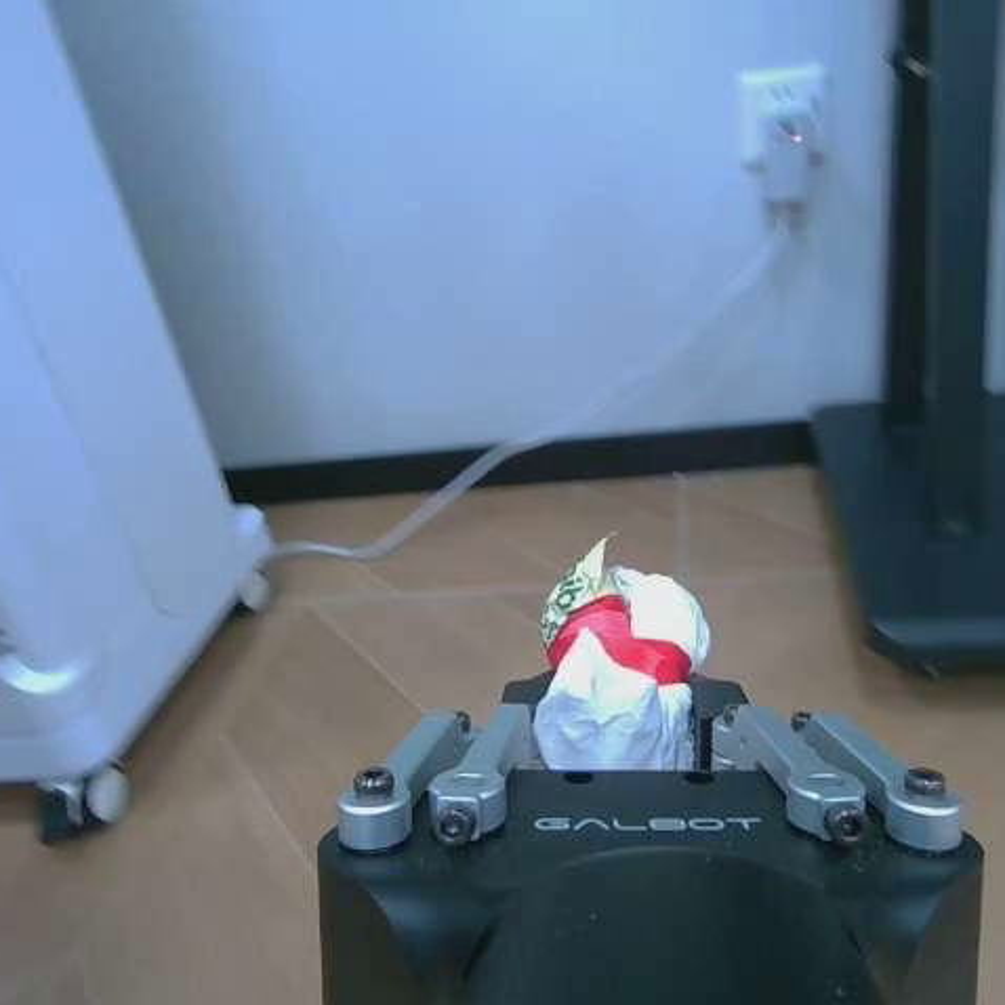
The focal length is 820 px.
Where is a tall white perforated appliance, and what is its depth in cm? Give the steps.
Pixel: (87, 547)
Opposite edges: (92, 137), (92, 772)
Span in pixels = 772 − 137 = 635 px
Physical span ≈ 46.5 cm
Depth = focal length × physical span ÷ span in pixels = 820 × 46.5 ÷ 635 = 60.0 cm
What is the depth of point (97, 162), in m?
0.613
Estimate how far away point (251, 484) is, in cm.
106.5
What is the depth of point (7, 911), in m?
0.575
